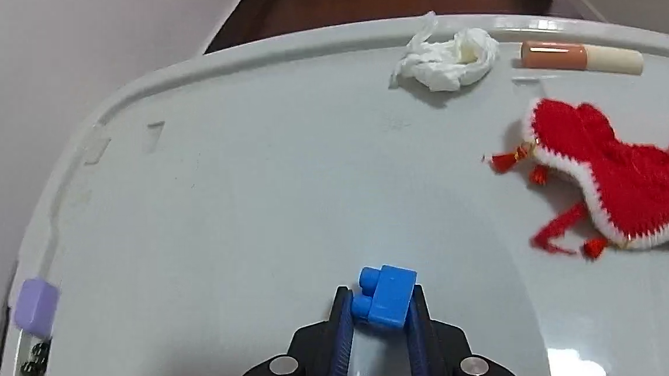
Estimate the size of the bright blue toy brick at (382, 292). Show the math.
Real size ≈ 2.1 cm
Opposite edges: (374, 327), (390, 265)
Apparent size = √((390 - 374)² + (327 - 265)²) = 64 px
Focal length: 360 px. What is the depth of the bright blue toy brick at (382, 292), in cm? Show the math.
Distance = focal length · real size / apparent size = 360 · 2.1 / 64 = 11.8 cm
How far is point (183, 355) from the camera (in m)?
0.117
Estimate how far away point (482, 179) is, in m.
0.146
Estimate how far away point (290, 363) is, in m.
0.078
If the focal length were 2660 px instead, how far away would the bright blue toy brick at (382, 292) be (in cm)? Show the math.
Distance = focal length · real size / apparent size = 2660 · 2.1 / 64 = 87.3 cm
